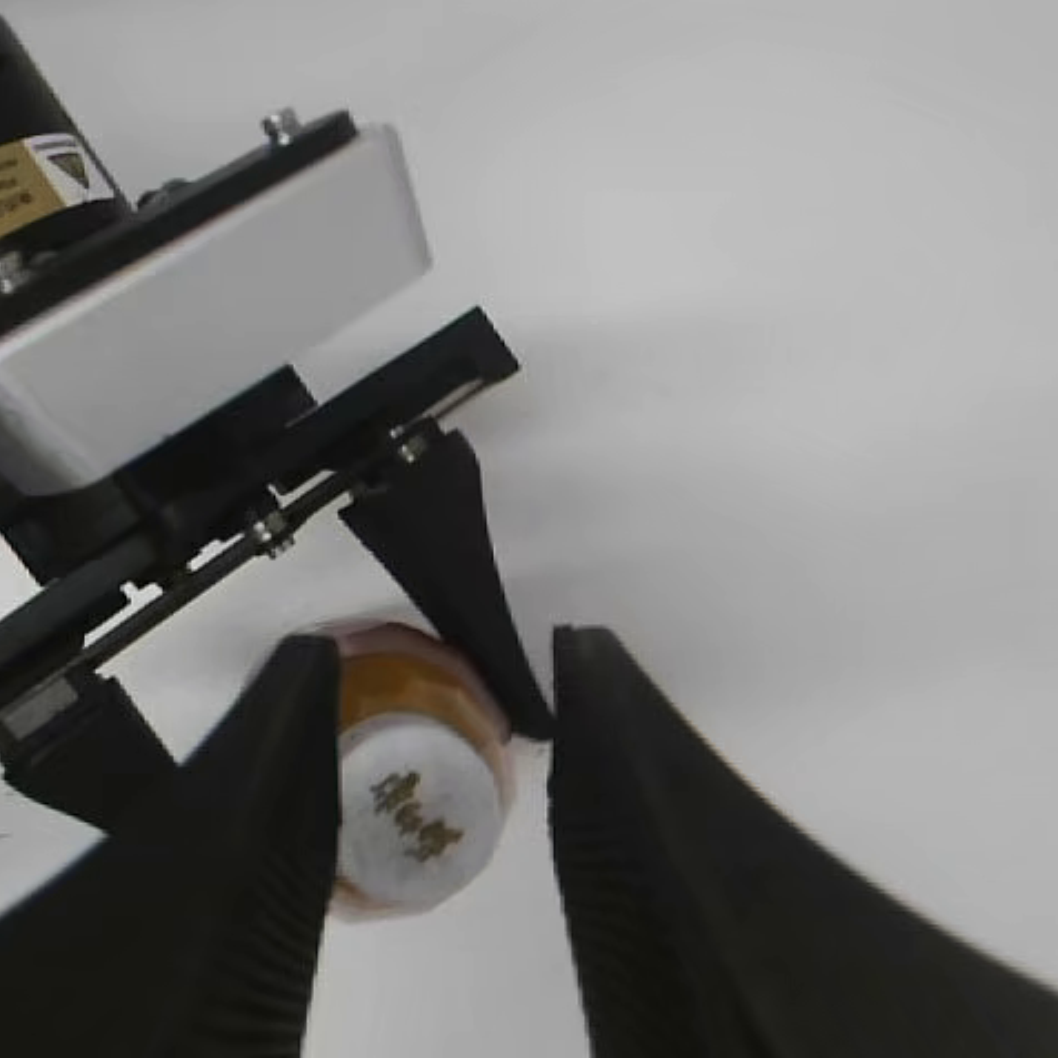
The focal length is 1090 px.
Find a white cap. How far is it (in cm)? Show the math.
Location: (421, 830)
Opposite edges: (420, 908), (423, 717)
Size in the image = sqrt((423 - 420)**2 + (908 - 717)**2) = 191 px
Actual size ~ 3.0 cm
Depth = focal length * actual size / size in the image = 1090 * 3.0 / 191 = 17.1 cm
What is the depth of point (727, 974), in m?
0.062
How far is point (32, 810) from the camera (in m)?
0.366
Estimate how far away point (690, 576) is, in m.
0.406
